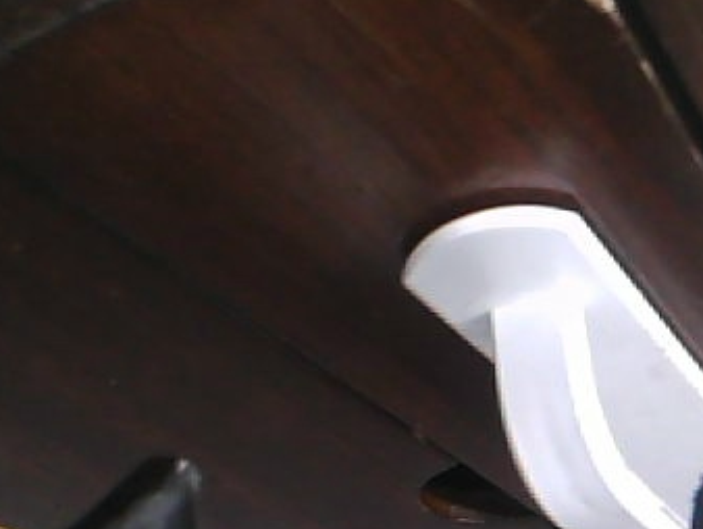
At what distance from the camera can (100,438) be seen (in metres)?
0.209

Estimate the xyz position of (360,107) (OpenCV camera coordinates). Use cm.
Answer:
(0.1, -2.0, 13.2)

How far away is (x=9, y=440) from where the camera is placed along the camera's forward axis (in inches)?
8.21

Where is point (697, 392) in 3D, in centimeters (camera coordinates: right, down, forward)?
(6.3, 2.4, 18.4)

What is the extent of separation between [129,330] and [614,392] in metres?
0.085

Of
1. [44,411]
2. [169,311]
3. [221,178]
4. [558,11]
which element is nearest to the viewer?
[558,11]

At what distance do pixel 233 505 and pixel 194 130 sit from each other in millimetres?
126

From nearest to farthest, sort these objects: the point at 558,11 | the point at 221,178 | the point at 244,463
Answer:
the point at 558,11, the point at 221,178, the point at 244,463

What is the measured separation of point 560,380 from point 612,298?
1.8 cm

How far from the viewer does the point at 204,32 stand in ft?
0.399

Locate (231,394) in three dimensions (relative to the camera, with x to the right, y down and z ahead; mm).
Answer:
(-22, 24, 194)

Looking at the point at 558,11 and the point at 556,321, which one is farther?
the point at 556,321

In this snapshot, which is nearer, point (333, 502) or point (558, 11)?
point (558, 11)

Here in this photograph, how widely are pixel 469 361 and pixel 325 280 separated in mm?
37

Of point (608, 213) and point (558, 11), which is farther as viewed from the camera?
point (608, 213)

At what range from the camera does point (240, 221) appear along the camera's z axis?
15.1 cm

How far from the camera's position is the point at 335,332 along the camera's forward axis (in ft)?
0.578

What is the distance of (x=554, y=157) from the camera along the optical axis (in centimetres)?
14.0

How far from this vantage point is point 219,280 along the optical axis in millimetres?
163

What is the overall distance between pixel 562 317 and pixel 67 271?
2.98 inches

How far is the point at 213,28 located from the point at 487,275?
59 millimetres

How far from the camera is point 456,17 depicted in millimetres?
120

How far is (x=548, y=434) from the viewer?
0.151 m
